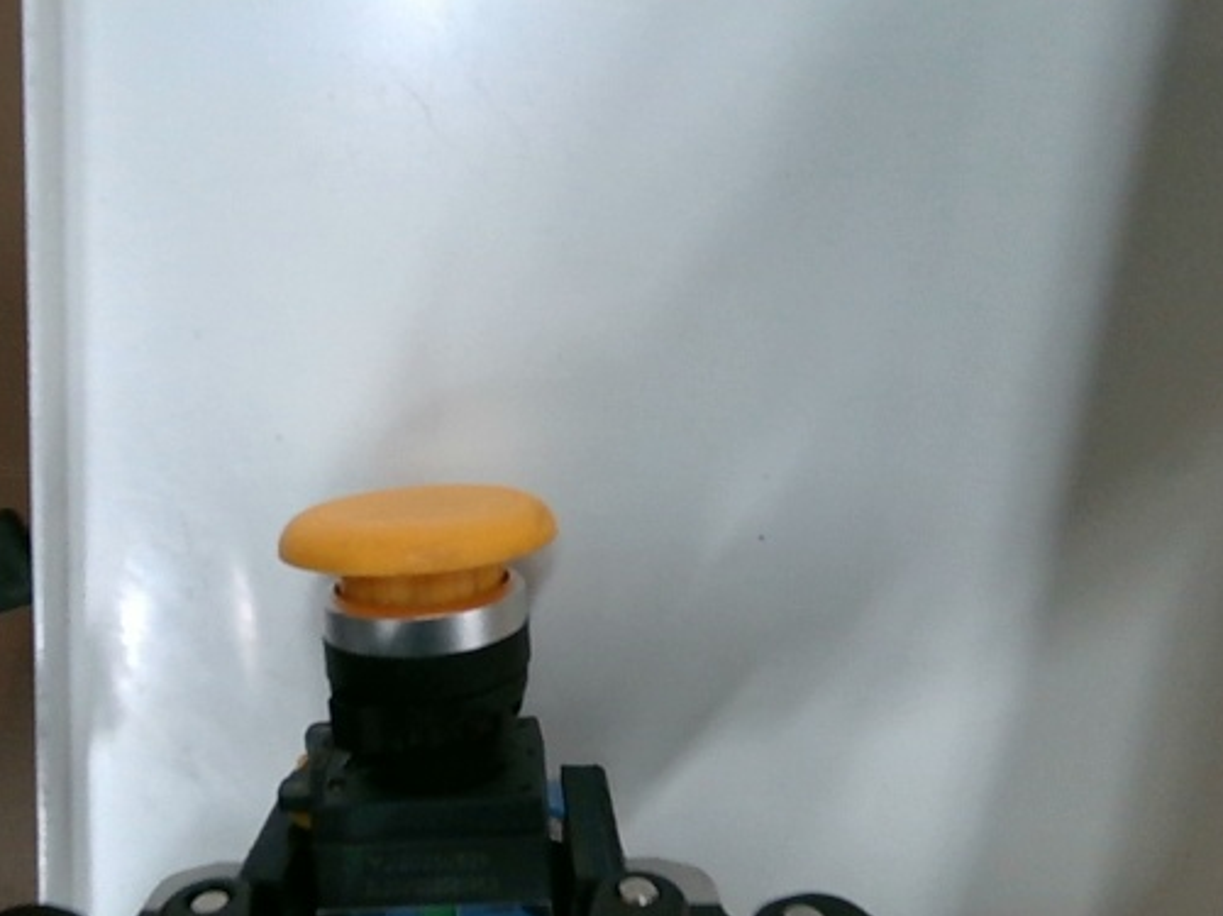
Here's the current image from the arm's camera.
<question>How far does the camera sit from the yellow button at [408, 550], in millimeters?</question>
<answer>130 millimeters from the camera.</answer>
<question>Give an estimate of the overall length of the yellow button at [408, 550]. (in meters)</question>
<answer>It's about 0.038 meters long.</answer>
